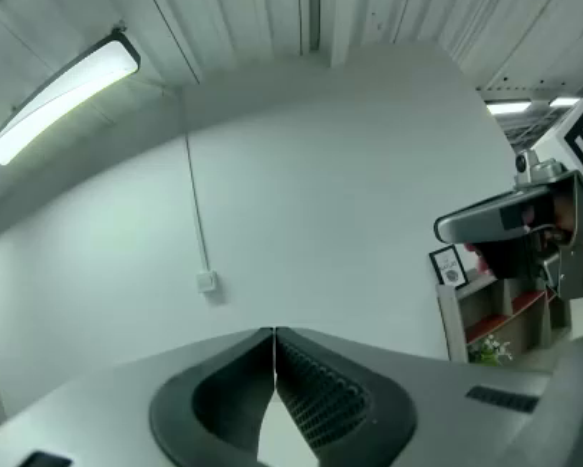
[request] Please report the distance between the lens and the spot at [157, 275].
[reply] 39.0 in
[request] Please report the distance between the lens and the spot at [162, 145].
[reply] 43.8 in
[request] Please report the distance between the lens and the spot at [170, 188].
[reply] 41.9 in
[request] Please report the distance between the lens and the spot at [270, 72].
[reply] 46.2 in
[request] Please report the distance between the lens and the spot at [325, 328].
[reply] 36.3 in
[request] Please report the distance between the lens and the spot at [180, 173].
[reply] 42.3 in
